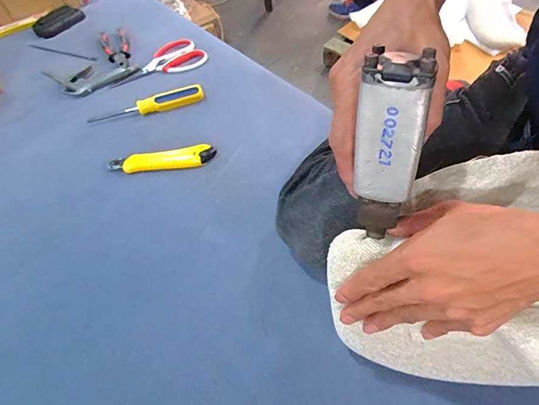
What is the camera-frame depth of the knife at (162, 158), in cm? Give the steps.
Edges: (109, 169), (216, 153)
Actual size across the view ~ 17.2 cm
Size in pixels = sqrt((216 - 109)**2 + (169 - 153)**2) = 108 px
Focal length ~ 360 px
Distance = focal length * actual size / size in pixels = 360 * 17.2 / 108 = 57.3 cm
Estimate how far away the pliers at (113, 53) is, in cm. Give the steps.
Edges: (119, 28), (119, 67)
Actual size across the view ~ 8.4 cm
Size in pixels = 67 - 28 = 39 px
Distance = focal length * actual size / size in pixels = 360 * 8.4 / 39 = 77.5 cm
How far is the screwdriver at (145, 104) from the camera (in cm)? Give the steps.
Edges: (87, 122), (204, 91)
Actual size across the view ~ 21.5 cm
Size in pixels = sqrt((204 - 87)**2 + (122 - 91)**2) = 121 px
Distance = focal length * actual size / size in pixels = 360 * 21.5 / 121 = 64.0 cm
